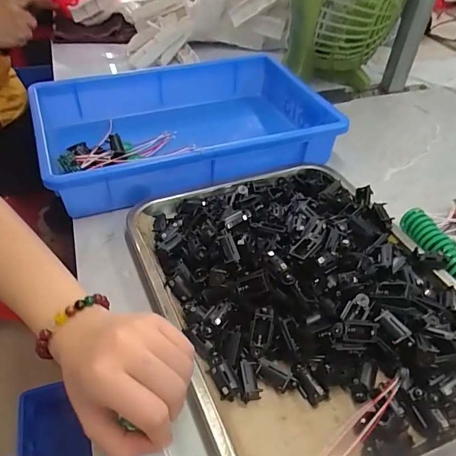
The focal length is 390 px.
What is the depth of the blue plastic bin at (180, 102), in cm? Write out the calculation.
Opposite edges: (38, 165), (347, 118)
Actual size: about 42.3 cm
Size in pixels = sqrt((347 - 38)^2 + (165 - 118)^2) = 313 px
Distance from the camera = focal length * actual size / size in pixels = 390 * 42.3 / 313 = 52.7 cm
